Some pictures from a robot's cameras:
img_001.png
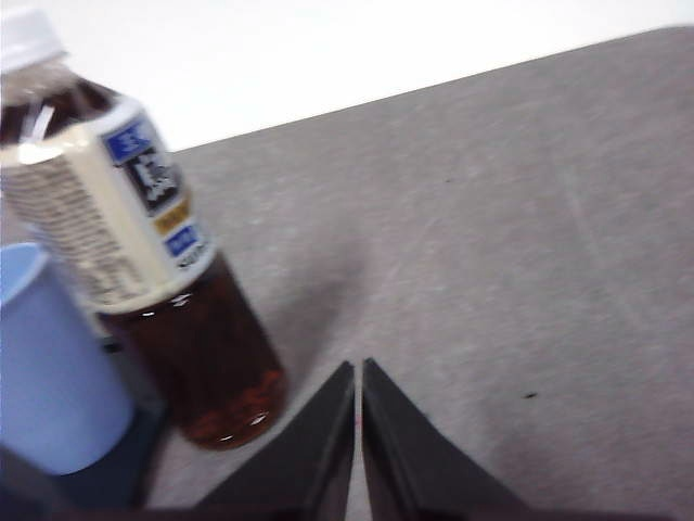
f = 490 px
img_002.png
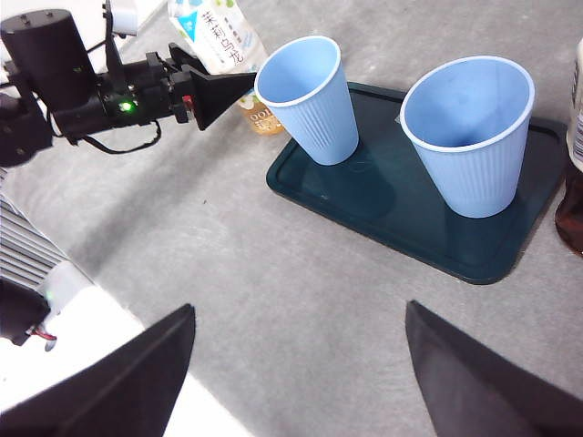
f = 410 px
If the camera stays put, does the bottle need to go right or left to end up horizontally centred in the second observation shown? left
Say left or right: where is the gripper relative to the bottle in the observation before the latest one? right
